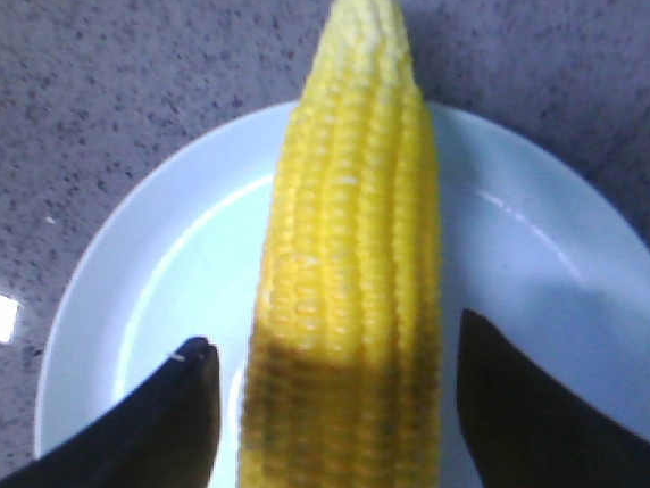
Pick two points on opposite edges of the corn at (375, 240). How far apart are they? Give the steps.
Physical size: about 4.1 cm
Edge pixels: (267, 236), (438, 243)
Apparent size = sqrt((438 - 267)^2 + (243 - 236)^2) = 171 px
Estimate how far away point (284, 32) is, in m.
0.194
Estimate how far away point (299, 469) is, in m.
0.118
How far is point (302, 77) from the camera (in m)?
0.190
